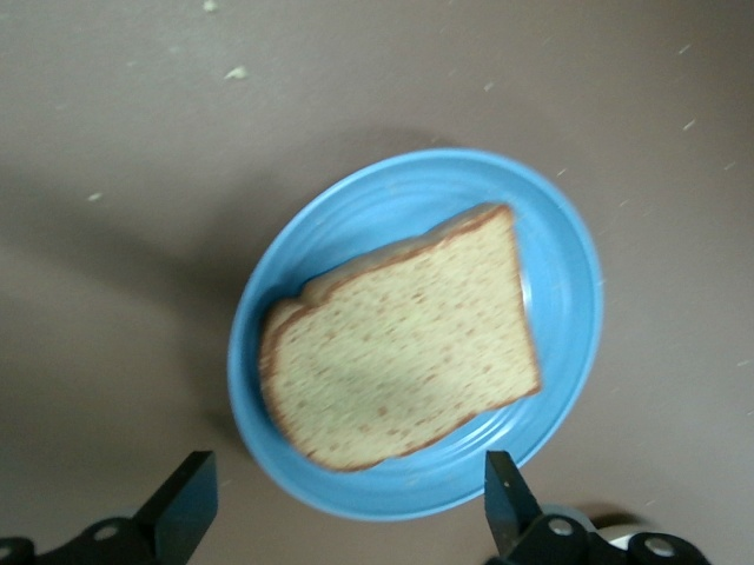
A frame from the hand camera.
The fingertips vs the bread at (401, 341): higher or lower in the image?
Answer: Lower.
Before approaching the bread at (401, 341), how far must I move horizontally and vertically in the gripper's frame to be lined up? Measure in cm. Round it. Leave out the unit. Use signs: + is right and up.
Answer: [2, 3]
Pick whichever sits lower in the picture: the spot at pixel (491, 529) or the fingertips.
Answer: The spot at pixel (491, 529).
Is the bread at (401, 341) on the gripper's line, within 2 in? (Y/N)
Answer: Y.
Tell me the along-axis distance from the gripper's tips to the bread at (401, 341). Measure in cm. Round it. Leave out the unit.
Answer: 6
